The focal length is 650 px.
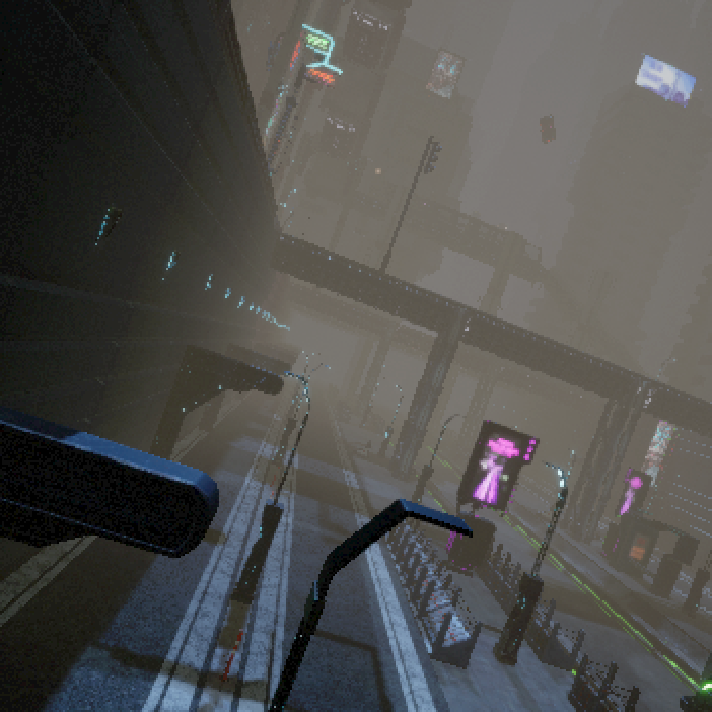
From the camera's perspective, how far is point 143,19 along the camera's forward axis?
33.8 ft

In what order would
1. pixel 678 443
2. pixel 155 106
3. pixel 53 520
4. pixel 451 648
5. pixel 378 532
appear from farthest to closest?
pixel 678 443 > pixel 451 648 > pixel 155 106 > pixel 53 520 > pixel 378 532

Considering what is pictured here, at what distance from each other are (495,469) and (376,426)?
4255cm

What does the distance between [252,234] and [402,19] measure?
145 ft

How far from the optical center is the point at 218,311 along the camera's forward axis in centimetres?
2945

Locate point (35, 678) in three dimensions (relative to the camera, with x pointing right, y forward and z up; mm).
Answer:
(-5062, 10481, -5164)

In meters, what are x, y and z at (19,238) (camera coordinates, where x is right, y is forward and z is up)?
(-4.55, 9.33, 1.57)

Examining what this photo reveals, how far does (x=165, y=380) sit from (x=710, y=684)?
58.1 feet

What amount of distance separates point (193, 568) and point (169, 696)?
19.1 ft

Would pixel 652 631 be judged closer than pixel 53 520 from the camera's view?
No

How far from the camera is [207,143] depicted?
16530 mm

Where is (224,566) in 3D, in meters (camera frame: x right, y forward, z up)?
(-3.52, 17.63, -5.77)

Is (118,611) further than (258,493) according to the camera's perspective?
No

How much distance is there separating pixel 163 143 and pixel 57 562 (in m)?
9.32

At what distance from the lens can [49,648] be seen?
11410mm

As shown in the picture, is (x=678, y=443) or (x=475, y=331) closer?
(x=475, y=331)

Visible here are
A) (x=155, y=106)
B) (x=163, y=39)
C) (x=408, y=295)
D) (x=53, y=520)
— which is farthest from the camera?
(x=408, y=295)

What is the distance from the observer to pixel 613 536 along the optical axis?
4023 centimetres

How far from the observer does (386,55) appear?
67.4 metres

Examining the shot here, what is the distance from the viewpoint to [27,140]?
8659 millimetres

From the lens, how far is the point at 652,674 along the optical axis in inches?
952

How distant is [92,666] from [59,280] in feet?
21.9

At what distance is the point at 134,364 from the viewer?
1716 centimetres
